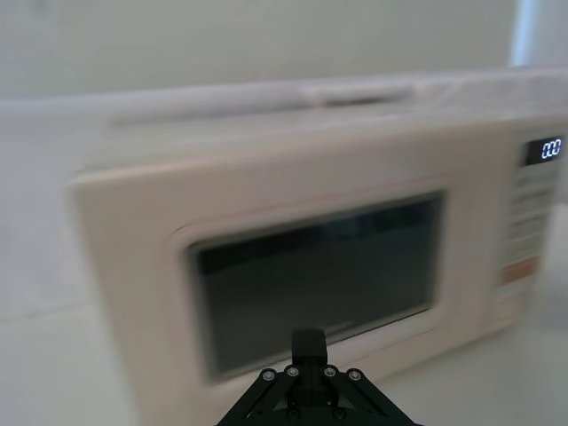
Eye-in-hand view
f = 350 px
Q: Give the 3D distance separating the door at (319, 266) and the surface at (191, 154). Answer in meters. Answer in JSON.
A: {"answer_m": 0.129}
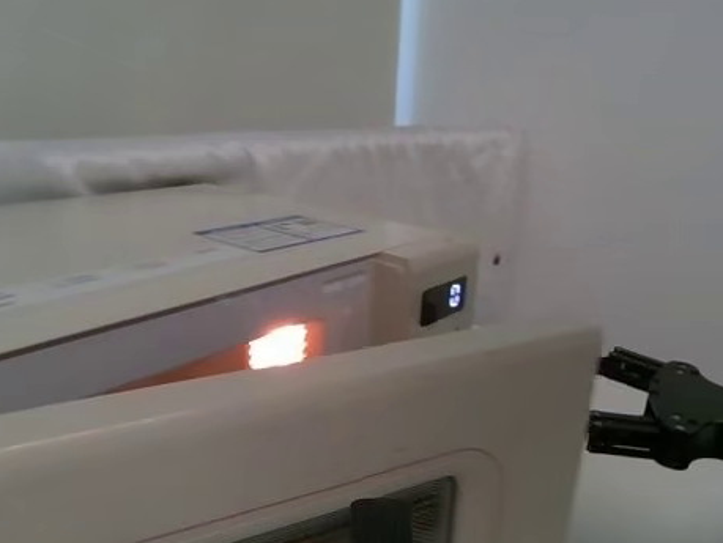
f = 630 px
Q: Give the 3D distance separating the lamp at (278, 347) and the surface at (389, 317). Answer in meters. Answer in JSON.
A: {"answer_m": 0.076}
